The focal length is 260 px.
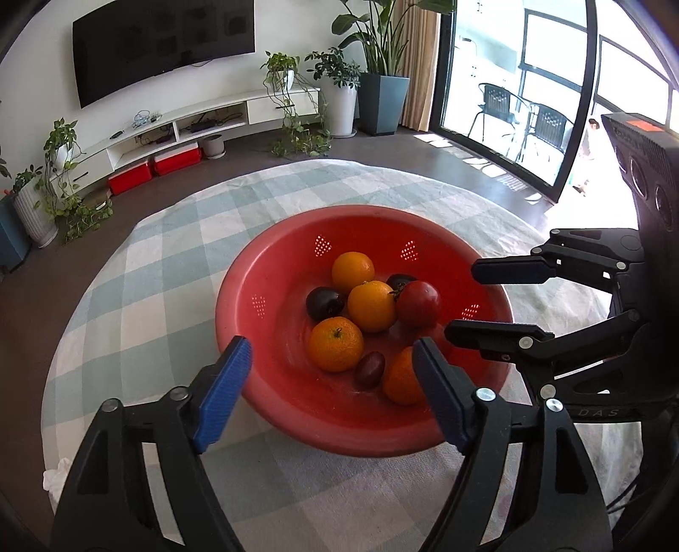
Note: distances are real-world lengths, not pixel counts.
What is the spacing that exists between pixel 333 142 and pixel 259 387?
214.7 cm

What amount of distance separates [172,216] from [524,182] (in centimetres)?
246.6

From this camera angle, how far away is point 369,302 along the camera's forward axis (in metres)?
0.198

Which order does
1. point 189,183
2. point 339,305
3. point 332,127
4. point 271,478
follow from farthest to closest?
point 332,127 → point 189,183 → point 339,305 → point 271,478

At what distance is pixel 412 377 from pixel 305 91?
2.078 metres

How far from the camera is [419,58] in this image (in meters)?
1.765

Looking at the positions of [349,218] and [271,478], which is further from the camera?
[349,218]

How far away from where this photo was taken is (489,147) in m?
2.013

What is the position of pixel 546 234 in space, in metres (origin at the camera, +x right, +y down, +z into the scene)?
(1.345, -0.246, 1.220)

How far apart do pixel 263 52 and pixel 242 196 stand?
2.073 meters

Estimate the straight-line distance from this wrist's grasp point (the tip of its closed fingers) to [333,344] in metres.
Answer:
0.050

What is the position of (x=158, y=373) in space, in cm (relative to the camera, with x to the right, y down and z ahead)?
(-15.0, 8.7, 17.9)

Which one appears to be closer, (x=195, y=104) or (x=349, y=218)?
(x=349, y=218)

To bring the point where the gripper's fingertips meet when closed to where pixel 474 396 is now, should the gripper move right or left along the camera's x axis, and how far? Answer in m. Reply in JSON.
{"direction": "right", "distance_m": 0.045}

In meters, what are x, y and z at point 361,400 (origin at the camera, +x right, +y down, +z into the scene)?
(0.021, 0.091, 0.171)

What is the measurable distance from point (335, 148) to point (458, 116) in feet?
5.099

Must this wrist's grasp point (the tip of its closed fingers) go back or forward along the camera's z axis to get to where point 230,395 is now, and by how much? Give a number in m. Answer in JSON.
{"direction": "back", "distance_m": 0.050}

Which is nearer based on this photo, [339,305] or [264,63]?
[339,305]

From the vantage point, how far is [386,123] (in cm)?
205.9

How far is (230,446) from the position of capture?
14.7cm

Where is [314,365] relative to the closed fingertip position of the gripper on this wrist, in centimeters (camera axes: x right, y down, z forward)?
(-1.3, 3.5, 6.1)

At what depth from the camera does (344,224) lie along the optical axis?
24.3cm

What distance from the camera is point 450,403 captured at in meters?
0.068

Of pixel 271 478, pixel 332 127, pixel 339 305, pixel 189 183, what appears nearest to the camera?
pixel 271 478

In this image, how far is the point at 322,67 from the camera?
5.220ft

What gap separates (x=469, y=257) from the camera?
0.663 ft
